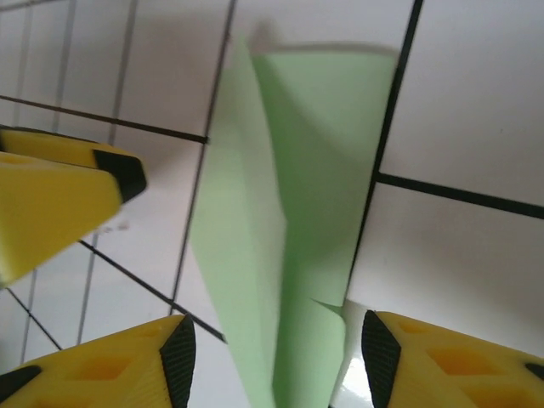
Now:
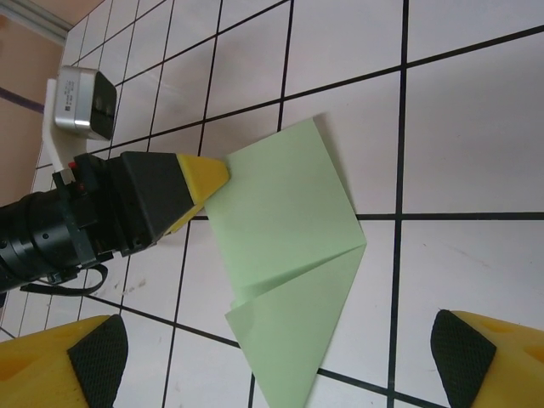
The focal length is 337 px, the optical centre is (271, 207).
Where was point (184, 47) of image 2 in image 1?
out of view
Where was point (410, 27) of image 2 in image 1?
out of view
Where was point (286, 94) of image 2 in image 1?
out of view
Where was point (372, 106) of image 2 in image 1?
out of view
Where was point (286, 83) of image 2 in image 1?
out of view
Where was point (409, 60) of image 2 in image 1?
out of view
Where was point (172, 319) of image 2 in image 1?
[168, 294]
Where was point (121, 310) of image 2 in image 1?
[93, 255]
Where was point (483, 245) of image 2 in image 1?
out of view
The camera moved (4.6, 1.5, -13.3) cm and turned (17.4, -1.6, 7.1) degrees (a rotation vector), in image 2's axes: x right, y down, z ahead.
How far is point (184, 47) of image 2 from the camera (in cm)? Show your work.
Match in image 1: out of view, so can't triangulate
Estimated depth ≈ 39.6 cm
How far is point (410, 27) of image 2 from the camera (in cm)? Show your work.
Match in image 1: out of view, so can't triangulate
Estimated depth ≈ 22.1 cm
